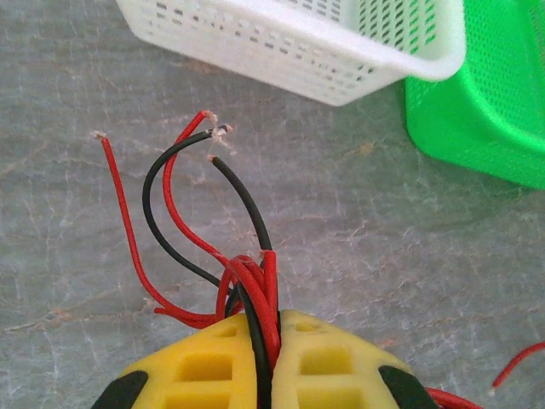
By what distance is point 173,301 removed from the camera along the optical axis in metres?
0.22

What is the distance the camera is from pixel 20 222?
0.675 feet

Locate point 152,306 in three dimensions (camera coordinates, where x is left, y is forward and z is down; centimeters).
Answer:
(7.5, 21.6, 6.5)

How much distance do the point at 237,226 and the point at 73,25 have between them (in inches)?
7.81

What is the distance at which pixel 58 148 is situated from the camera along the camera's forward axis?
22.5cm

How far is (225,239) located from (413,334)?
17.2 centimetres

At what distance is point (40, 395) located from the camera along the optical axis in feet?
0.61

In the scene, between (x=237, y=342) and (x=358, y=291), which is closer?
(x=237, y=342)

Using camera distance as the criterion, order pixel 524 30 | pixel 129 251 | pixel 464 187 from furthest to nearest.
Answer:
pixel 524 30 → pixel 464 187 → pixel 129 251

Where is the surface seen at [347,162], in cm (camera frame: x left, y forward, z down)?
(-7.0, 30.0, -3.8)

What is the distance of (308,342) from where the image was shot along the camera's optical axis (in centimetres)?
7.3

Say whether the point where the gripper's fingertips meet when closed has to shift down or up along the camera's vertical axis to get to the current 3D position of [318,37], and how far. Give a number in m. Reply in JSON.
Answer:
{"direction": "up", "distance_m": 0.130}

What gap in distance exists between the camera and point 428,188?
32.2cm

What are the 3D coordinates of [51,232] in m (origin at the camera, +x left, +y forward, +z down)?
(0.137, 0.210, 0.017)

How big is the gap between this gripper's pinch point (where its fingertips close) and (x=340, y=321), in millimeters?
177

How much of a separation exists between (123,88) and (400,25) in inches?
9.00

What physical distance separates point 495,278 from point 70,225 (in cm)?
36.3

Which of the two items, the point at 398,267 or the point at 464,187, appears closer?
the point at 398,267

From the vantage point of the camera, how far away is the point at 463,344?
283mm

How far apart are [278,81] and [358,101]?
92mm

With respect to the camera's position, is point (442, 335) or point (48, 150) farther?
point (442, 335)

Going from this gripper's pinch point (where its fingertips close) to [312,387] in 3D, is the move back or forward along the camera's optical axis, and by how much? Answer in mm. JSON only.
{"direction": "back", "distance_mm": 35}

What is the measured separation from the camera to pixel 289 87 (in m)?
0.28

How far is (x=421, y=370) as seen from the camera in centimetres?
26.4

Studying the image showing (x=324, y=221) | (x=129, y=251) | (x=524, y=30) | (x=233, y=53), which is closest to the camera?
(x=129, y=251)

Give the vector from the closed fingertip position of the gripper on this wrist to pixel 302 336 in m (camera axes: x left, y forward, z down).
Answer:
(-0.007, -0.018, -0.005)

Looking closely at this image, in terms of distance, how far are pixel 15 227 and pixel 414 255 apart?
0.30m
